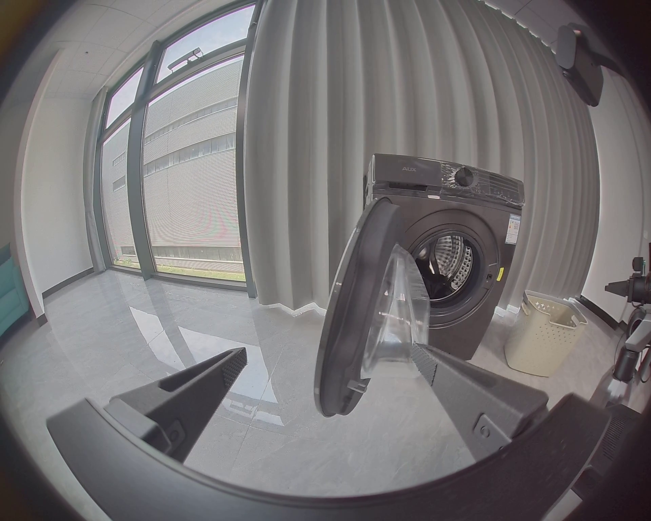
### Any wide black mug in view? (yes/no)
no

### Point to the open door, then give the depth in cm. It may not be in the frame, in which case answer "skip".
x=353, y=305, 19.2 cm

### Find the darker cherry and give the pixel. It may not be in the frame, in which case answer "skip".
skip

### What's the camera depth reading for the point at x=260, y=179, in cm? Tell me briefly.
Looks like 90.7 cm.

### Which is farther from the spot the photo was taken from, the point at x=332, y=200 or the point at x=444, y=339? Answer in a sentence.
I think the point at x=332, y=200.

